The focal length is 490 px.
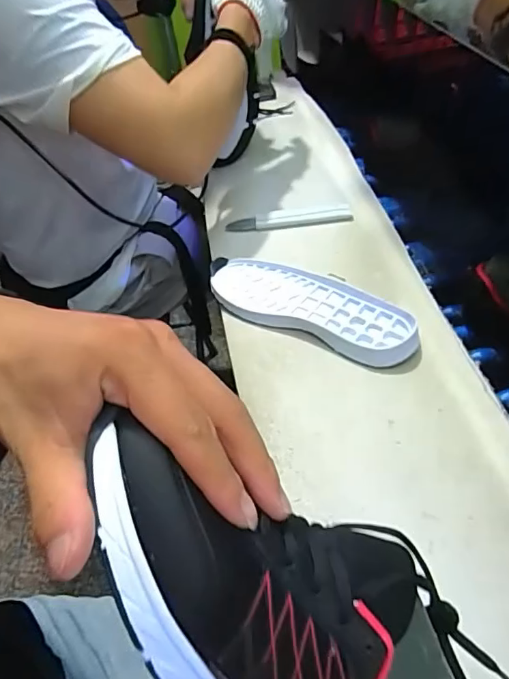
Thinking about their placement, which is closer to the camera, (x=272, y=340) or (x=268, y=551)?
(x=268, y=551)

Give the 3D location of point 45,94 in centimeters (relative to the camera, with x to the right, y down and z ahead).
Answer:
(-21.3, -24.9, 50.0)

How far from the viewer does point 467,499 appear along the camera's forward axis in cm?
38.9

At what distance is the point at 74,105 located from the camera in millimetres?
507

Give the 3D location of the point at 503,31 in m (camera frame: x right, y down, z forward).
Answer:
(0.348, -0.431, 0.687)

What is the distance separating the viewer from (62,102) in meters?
0.507

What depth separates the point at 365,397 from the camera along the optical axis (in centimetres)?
46.4

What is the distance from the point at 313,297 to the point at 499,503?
27.4 centimetres

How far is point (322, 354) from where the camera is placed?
505 millimetres

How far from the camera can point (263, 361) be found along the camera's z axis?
50.0cm

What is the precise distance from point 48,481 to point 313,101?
0.907m

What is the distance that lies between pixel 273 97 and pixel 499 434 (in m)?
0.775

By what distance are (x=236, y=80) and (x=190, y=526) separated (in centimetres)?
49.6

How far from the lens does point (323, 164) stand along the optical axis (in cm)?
77.0

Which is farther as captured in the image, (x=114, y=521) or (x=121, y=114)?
(x=121, y=114)

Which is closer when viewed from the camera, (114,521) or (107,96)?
(114,521)

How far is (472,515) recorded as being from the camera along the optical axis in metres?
0.382

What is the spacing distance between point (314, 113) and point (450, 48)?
60.4 centimetres

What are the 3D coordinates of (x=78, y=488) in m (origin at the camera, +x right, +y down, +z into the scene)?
(-0.071, 0.060, 0.197)

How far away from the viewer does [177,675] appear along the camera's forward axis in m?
0.214

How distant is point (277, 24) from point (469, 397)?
1.816ft

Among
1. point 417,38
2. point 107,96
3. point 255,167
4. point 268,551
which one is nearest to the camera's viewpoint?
point 268,551

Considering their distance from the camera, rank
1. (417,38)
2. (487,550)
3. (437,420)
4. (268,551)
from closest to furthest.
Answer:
(268,551), (487,550), (437,420), (417,38)
